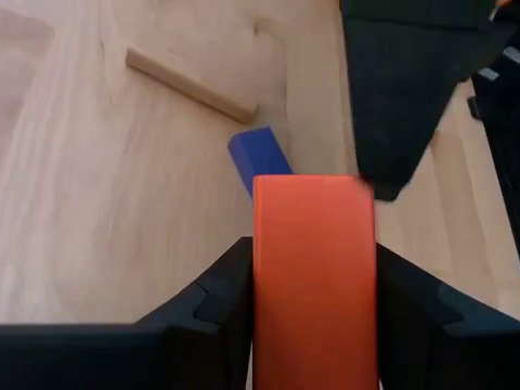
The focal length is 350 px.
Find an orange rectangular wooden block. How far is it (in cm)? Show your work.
Pixel: (314, 236)
Opposite edges: (254, 282), (375, 282)
Apparent size = 375 - 254 = 121 px
Actual size ≈ 2.8 cm
Depth = focal length · actual size / apparent size = 350 · 2.8 / 121 = 8.1 cm
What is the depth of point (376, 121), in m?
0.081
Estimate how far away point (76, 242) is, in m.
0.152
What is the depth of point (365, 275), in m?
0.079
